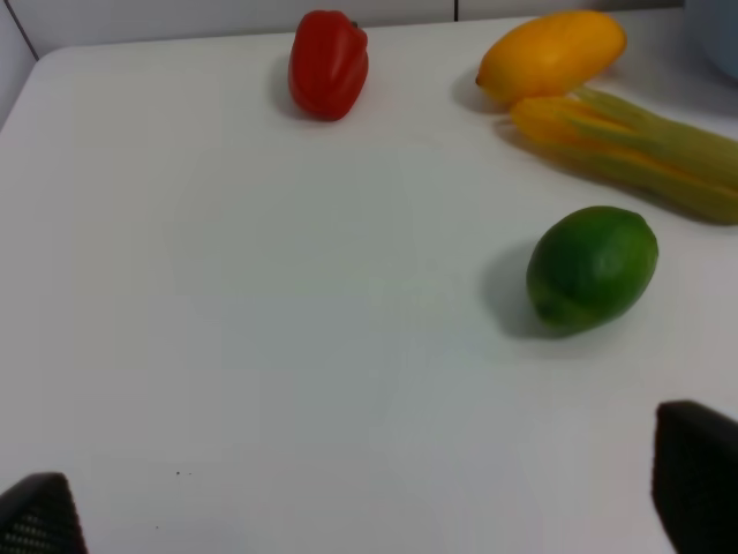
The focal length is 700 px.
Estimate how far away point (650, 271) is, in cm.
40.4
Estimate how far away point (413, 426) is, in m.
0.395
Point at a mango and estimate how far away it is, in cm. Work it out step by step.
Pixel: (552, 54)
Edge pixels: (483, 89), (617, 22)
Size in the image = √((617 − 483)² + (89 − 22)²) = 150 px
Physical size ≈ 11.5 cm
Depth = focal length × physical size ÷ size in the image = 700 × 11.5 ÷ 150 = 53.7 cm
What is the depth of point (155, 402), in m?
0.415
